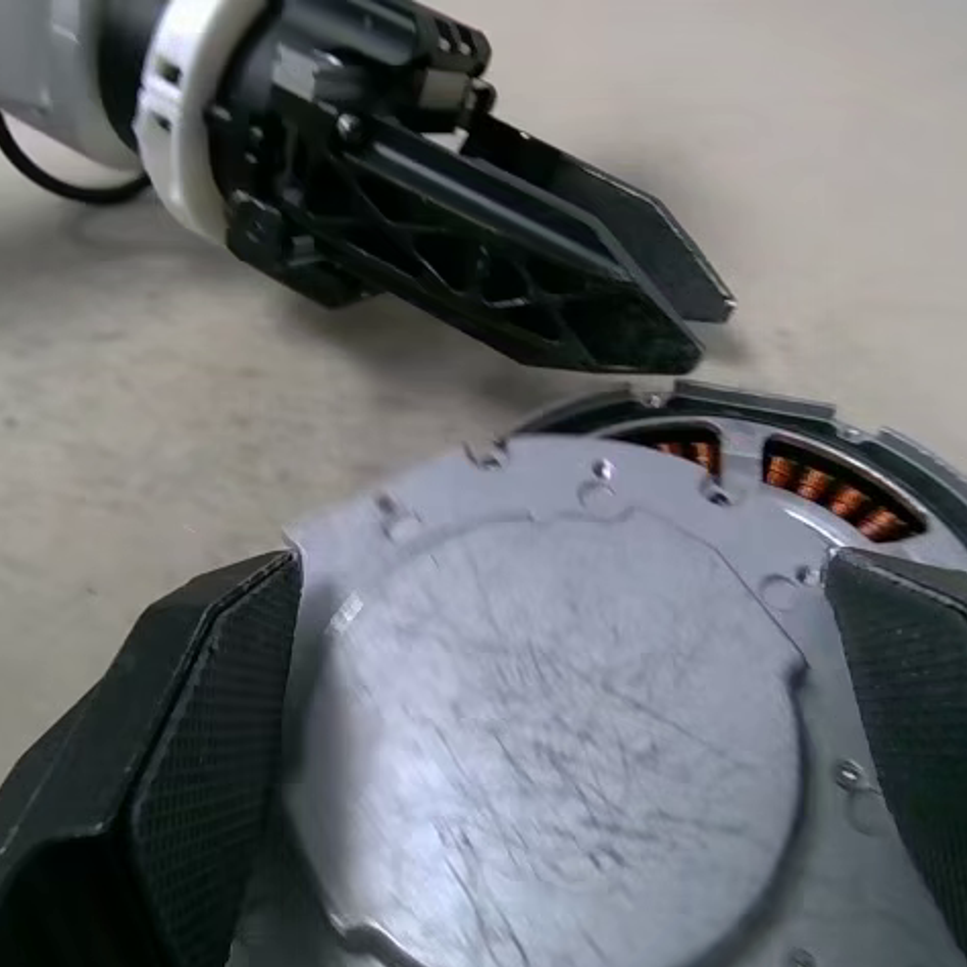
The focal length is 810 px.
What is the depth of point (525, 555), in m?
0.104
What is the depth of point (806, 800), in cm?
8.4
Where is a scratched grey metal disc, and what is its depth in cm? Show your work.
Pixel: (547, 786)
Endpoints: (304, 745), (798, 745)
Apparent size = 798 - 304 = 494 px
Actual size ≈ 5.4 cm
Depth = focal length × actual size / apparent size = 810 × 5.4 / 494 = 8.9 cm
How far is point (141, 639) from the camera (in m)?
0.073
